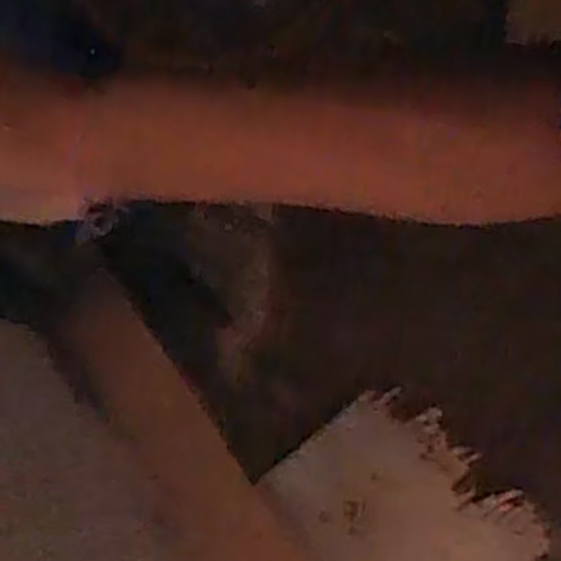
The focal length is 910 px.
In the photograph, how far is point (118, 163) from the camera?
361 millimetres

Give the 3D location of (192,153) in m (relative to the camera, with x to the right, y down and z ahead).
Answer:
(-0.036, -0.052, 0.368)

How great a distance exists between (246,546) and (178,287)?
0.176m

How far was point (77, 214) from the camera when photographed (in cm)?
36.7

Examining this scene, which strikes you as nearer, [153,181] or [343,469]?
[153,181]

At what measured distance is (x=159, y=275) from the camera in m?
0.633

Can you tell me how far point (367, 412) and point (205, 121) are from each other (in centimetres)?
31.8

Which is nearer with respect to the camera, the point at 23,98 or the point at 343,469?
the point at 23,98

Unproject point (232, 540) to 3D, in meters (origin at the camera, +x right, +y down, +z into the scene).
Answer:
(-0.031, 0.165, 0.601)

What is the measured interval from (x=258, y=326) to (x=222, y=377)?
1.74 inches

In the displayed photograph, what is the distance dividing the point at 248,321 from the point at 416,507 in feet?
0.550

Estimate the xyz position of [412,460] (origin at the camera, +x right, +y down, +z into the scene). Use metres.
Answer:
(0.087, 0.119, 0.618)

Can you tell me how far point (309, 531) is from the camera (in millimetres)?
607

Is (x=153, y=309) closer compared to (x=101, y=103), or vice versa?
(x=101, y=103)

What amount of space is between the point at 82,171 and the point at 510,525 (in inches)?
15.54

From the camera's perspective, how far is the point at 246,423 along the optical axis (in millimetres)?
641

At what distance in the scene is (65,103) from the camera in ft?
1.137

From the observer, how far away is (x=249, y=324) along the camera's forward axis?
0.651 m

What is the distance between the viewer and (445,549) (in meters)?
0.607

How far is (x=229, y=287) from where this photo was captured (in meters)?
0.649

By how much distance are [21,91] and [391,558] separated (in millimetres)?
402
